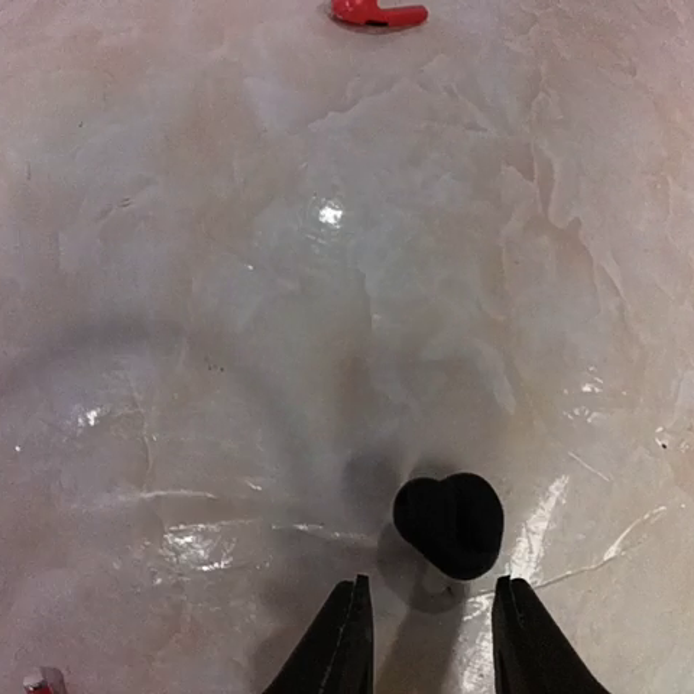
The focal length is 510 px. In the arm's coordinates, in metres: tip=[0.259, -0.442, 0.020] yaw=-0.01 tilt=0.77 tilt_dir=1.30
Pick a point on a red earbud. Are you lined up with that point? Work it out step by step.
Red earbud: at (409, 18)
Where the gripper would land if it went straight down: (418, 590)
Gap right in the picture ≈ -0.002 m
Gap up in the picture ≈ 0.165 m
Picture right, in the arm's axes = (cos(yaw), sin(yaw)) = (cos(-0.01), sin(-0.01)) = (1.000, -0.010)
Picture up, in the arm's axes = (-sin(yaw), cos(yaw)) = (0.010, 1.000)
Move = gap right × picture right + gap up × picture up = -0.002 × (1.000, -0.010) + 0.165 × (0.010, 1.000) = (0.000, 0.165) m
Goal = tip + move = (0.259, -0.442) + (0.000, 0.165) = (0.259, -0.277) m
Length of the move = √(0.000² + 0.165²) = 0.165 m
Lined up (within 0.02 m)? 0.165 ≥ 0.02, so no
